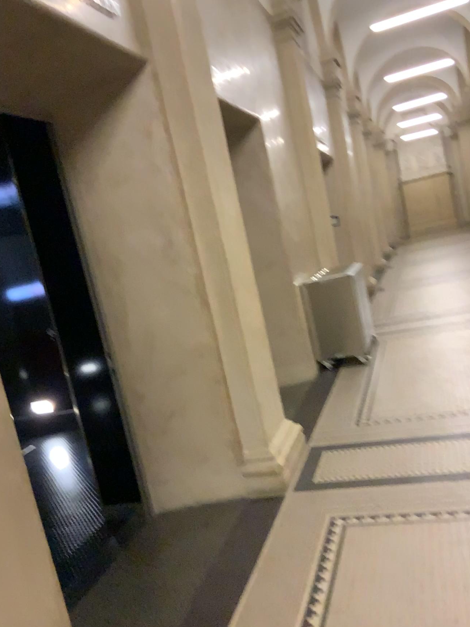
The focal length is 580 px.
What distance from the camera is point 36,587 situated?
182cm

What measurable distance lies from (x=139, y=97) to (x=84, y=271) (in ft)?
3.57

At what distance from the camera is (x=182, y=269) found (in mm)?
3548

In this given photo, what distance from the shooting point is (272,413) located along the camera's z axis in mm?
3871

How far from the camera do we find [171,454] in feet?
12.2

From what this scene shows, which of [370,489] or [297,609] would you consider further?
[370,489]

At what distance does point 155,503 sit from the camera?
3.76 meters

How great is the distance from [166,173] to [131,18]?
0.85 meters

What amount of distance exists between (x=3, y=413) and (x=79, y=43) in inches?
73.8

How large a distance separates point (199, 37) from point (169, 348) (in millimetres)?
2015

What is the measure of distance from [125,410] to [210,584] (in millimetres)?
1259

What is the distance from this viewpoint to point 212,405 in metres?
3.66

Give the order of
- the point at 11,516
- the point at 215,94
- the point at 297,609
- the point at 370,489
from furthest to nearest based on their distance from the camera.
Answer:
the point at 215,94, the point at 370,489, the point at 297,609, the point at 11,516

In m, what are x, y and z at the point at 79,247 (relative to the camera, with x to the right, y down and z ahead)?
(-0.95, -0.40, 3.53)

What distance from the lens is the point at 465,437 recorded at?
3.88 m

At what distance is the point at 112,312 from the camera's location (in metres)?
3.59

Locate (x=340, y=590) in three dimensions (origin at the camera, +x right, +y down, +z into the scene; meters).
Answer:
(0.47, 1.23, 2.55)

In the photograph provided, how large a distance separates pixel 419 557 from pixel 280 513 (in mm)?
919

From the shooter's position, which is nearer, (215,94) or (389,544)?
(389,544)

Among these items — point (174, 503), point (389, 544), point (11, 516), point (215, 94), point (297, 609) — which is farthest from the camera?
point (215, 94)

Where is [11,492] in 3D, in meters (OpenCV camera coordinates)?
(-0.69, 0.55, 1.78)

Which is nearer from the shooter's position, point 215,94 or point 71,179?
point 71,179

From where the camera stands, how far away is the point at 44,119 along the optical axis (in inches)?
127
